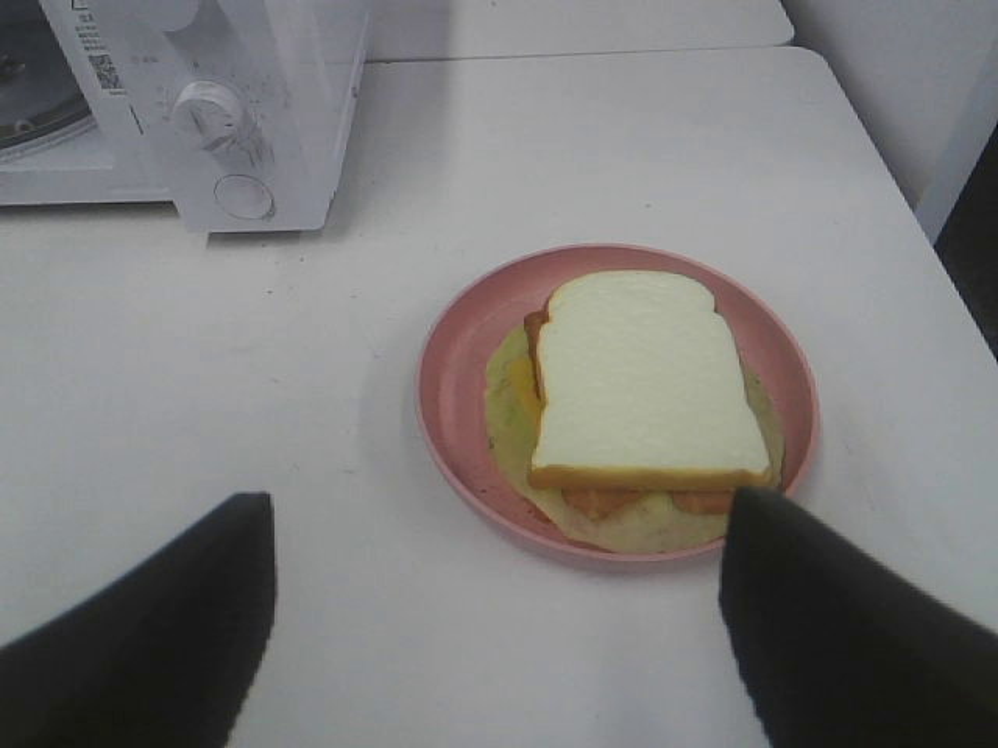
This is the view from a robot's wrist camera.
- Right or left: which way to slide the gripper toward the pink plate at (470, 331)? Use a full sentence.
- To center on the pink plate at (470, 331), the arm must translate left.
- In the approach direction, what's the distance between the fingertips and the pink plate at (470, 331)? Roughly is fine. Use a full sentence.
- Ignoring sideways offset, the pink plate at (470, 331) is ahead of the fingertips along the tool axis by 34 cm.
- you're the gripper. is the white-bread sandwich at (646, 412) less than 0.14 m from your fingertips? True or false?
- false
